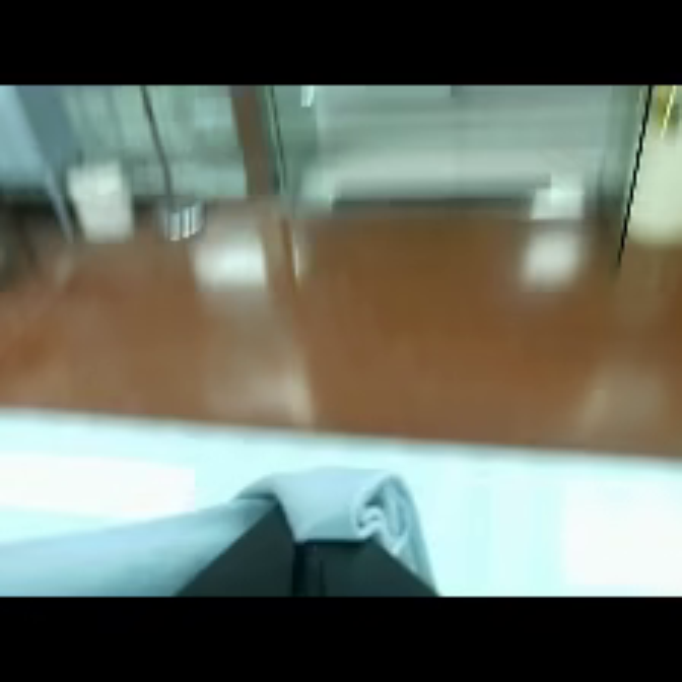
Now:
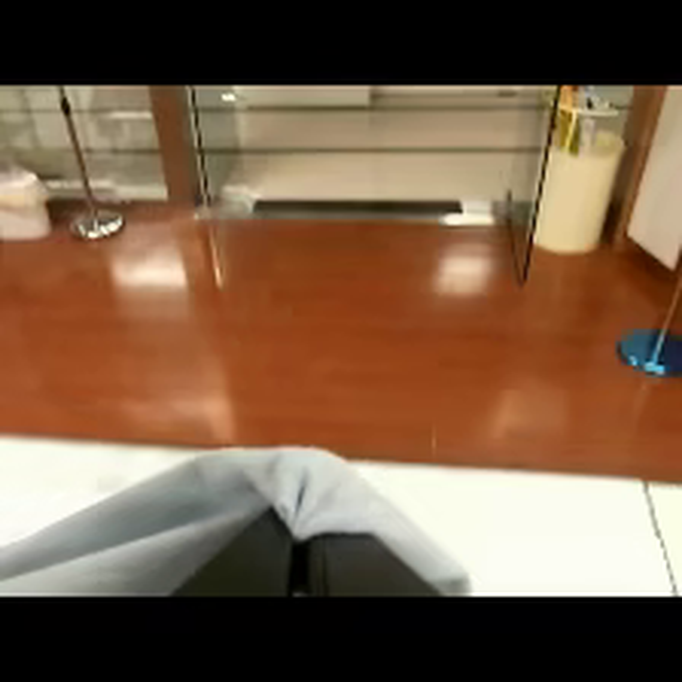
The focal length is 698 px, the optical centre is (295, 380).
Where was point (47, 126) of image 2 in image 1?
[131, 126]
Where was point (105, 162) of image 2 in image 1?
[186, 159]
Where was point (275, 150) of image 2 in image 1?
[355, 141]
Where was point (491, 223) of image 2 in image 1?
[582, 212]
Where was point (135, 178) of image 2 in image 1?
[216, 173]
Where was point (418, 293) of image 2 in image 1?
[503, 284]
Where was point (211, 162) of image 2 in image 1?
[291, 155]
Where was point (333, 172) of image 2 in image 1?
[414, 161]
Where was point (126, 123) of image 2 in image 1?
[206, 119]
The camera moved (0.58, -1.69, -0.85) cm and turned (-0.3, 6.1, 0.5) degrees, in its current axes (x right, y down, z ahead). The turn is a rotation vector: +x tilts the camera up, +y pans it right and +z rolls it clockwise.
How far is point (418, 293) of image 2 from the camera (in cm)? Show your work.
In image 1: (503, 284)
Lens distortion: small
Without the rotation = (503, 284) rotated by (0.3, -6.1, -0.5) degrees = (424, 281)
Parallax in y = 281 − 293 = -12 px
Pixels from centre = 281 − 380 = -99 px
Depth = (focal length × move down − pixels from centre × move ahead) ÷ parallax = (698 × (-1.69) − (-99) × (-0.85)) ÷ (-12) = (-1179.62 − 84.15) ÷ (-12) = -1263.77 ÷ (-12) = 105.3 cm
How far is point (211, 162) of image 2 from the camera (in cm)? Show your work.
In image 1: (291, 155)
Lens distortion: small
Without the rotation = (291, 155) rotated by (0.3, -6.1, -0.5) degrees = (214, 150)
Parallax in y = 150 − 162 = -12 px
Pixels from centre = 150 − 380 = -230 px
Depth = (focal length × move down − pixels from centre × move ahead) ÷ parallax = (698 × (-1.69) − (-230) × (-0.85)) ÷ (-12) = (-1179.62 − 195.5) ÷ (-12) = -1375.12 ÷ (-12) = 114.6 cm
